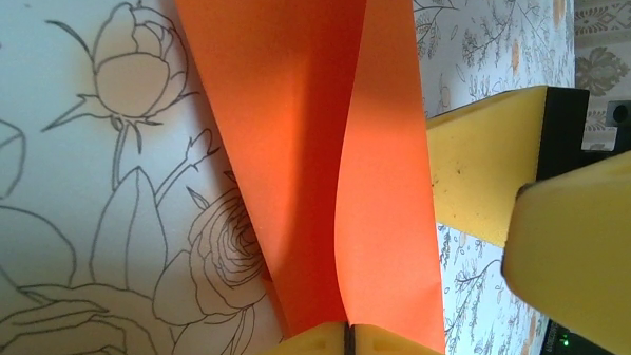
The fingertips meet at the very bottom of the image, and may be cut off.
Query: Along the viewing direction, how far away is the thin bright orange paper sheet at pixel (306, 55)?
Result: About 91 mm from the camera.
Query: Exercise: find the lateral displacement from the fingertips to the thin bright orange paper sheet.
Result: Just about 10 mm to the left.
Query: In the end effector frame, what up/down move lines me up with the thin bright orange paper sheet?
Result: 60 mm up relative to the gripper axis.
